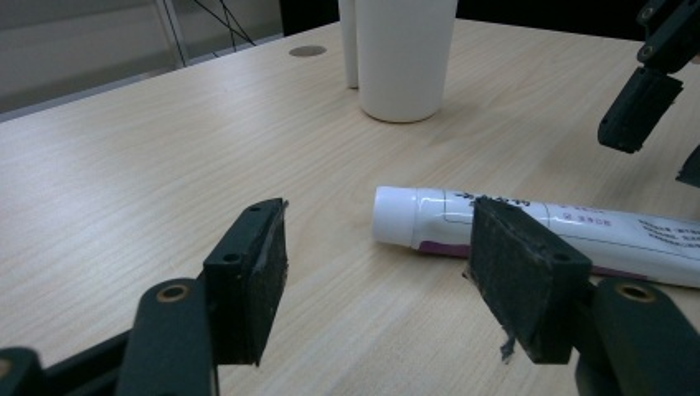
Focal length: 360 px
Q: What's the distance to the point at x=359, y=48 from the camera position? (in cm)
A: 27.3 cm
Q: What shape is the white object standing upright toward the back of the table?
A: It is roughly cylindrical, like a cup.
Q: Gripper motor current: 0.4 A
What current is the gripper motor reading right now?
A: It reads 0.4 A.
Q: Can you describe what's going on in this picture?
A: A dark gripper with two open jaws is held over a light wood-grain table, with a white printed tube lying partly behind the right jaw. Farther back stand a white cylindrical object and a narrower white item beside it, and part of another dark mechanism shows at the upper right.
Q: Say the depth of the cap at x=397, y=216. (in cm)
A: 16.0 cm
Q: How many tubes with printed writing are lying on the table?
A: There is one tube with printed writing on the table.
